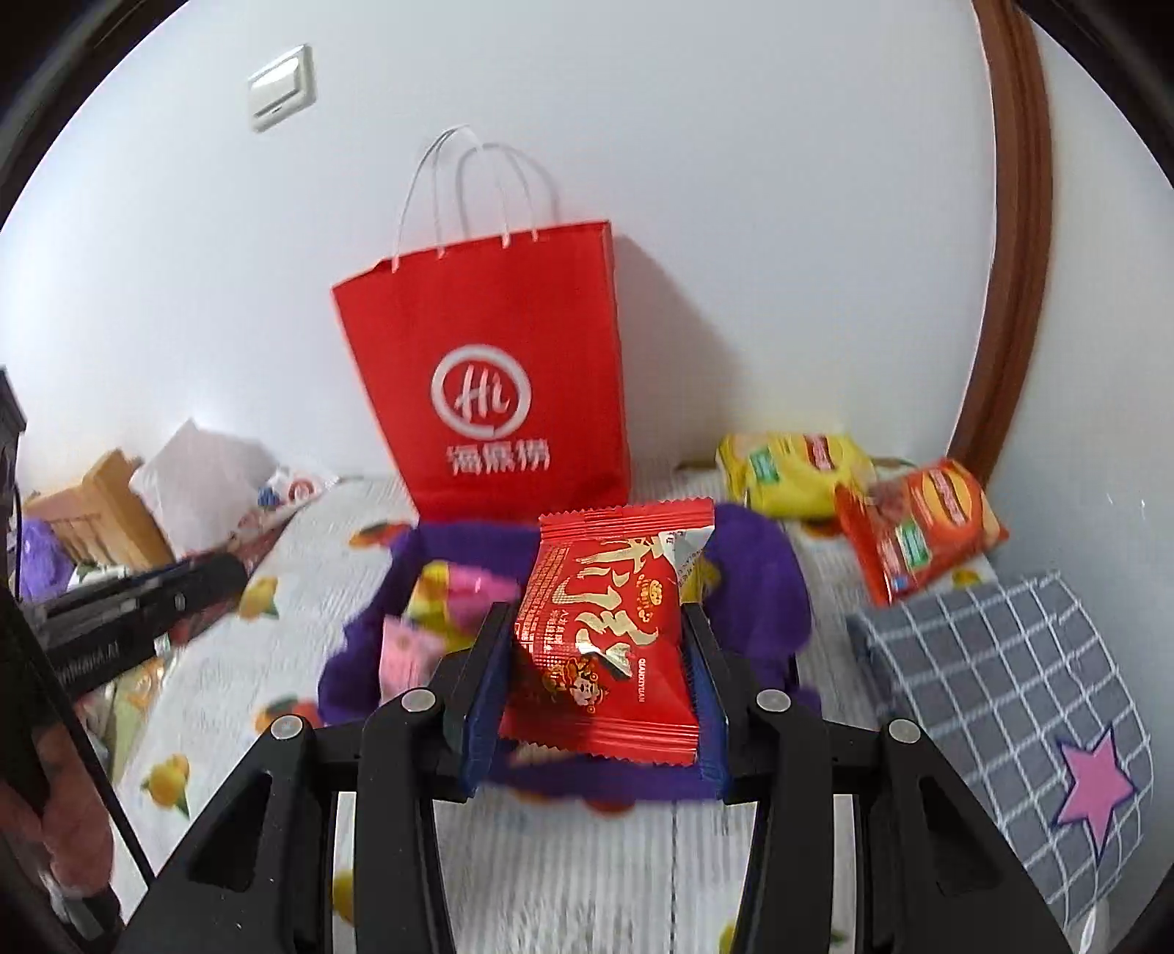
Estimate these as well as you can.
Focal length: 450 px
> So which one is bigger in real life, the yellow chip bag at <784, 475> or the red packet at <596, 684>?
yellow chip bag
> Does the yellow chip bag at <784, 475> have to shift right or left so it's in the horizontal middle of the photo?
left
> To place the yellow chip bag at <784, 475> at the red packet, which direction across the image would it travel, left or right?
left
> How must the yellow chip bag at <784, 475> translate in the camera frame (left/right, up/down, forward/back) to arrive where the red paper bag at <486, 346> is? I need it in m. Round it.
0.26 to the left / 0.09 up / 0.08 back
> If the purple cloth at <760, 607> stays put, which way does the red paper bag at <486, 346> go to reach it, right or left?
right
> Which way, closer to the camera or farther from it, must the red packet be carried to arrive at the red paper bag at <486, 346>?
farther
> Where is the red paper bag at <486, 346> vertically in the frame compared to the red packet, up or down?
up
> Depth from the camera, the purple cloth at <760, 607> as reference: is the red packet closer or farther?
closer
